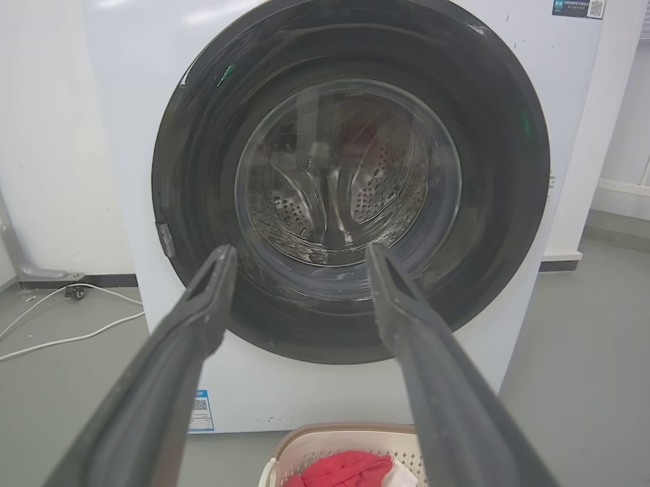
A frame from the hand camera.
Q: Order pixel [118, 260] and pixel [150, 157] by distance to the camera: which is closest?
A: pixel [150, 157]
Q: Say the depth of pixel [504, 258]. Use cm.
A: 46.0 centimetres
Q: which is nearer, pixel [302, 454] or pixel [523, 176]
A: pixel [523, 176]
